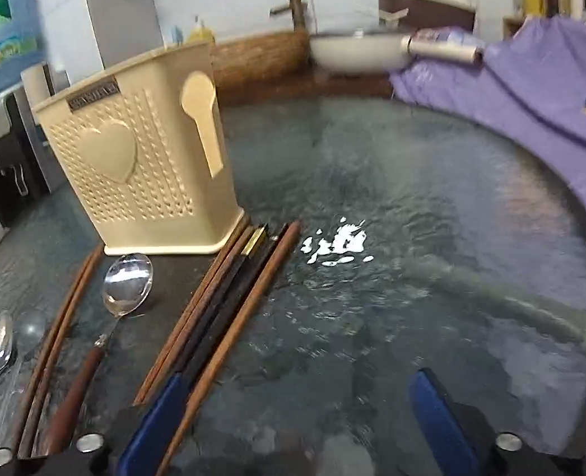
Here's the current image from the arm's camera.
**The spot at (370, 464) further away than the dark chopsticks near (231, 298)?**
no

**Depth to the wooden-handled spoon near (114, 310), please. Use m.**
0.232 m

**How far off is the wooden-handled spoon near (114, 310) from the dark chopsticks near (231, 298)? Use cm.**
9.5 cm

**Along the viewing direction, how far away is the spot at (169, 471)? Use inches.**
5.3 in

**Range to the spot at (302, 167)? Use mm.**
387 mm

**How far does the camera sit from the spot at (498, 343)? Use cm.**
16.5 cm

